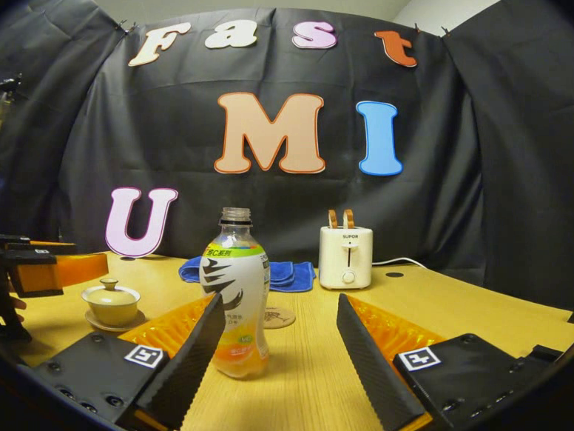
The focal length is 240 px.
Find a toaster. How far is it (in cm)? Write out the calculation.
Location: (345, 256)
Edge pixels: (319, 249), (372, 251)
Size in pixels = √((372 - 319)² + (251 - 249)²) = 53 px
Physical size ≈ 12.5 cm
Depth = focal length · physical size / size in pixels = 240 · 12.5 / 53 = 56.6 cm
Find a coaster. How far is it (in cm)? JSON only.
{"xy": [279, 316], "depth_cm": 36.3}
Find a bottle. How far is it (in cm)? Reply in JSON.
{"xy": [237, 293], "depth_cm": 16.9}
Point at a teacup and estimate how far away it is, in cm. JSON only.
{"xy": [111, 301], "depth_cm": 19.5}
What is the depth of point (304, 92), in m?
0.808
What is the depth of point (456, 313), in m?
0.296
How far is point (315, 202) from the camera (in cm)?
76.9
